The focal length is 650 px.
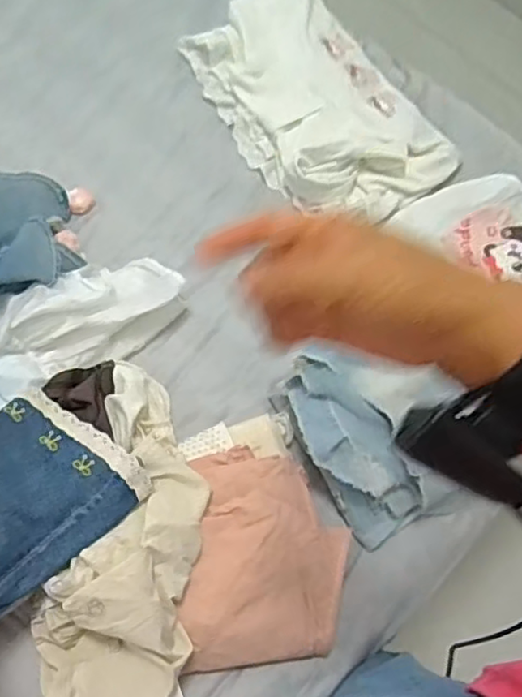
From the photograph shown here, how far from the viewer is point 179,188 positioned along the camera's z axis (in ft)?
3.283

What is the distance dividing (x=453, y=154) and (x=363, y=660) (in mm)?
677

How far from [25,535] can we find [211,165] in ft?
1.983

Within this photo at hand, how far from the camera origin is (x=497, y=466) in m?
0.355

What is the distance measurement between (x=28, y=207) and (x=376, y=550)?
626 millimetres

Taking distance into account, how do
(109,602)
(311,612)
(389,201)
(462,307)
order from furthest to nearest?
1. (389,201)
2. (311,612)
3. (109,602)
4. (462,307)

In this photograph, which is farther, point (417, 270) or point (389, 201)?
point (389, 201)

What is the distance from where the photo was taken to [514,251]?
101.1 centimetres

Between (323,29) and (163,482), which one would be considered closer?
(163,482)

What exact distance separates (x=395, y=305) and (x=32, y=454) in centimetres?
47.9

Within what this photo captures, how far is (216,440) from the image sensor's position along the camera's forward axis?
2.636ft

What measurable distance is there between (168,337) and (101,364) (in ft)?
0.353

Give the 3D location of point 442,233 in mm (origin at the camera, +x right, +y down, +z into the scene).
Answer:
(225, -134, 996)

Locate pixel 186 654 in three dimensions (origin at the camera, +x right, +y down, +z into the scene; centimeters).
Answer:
(-7.6, 32.8, 65.0)

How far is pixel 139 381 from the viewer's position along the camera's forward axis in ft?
2.519

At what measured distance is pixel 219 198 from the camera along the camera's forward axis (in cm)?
99.7

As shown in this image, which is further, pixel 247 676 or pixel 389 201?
pixel 389 201

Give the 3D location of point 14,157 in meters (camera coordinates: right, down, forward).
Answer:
(-0.350, -0.259, 0.950)

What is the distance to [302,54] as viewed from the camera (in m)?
1.032

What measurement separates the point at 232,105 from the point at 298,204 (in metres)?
0.173

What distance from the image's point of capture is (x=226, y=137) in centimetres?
102.5

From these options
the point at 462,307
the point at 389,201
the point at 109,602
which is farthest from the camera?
the point at 389,201

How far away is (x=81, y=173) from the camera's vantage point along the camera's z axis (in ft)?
3.201
